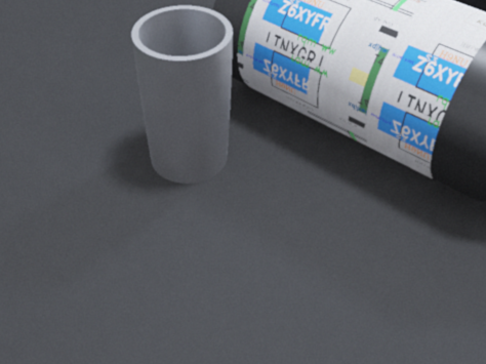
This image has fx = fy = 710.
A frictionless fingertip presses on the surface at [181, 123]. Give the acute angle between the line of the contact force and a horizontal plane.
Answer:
2°
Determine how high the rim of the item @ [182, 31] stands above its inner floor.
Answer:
5.0 centimeters
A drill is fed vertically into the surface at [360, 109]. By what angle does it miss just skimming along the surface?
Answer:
3°
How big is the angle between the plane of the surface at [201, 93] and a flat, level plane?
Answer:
88°
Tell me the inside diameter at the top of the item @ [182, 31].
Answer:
2.9 centimeters
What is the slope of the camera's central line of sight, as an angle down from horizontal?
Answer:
45°
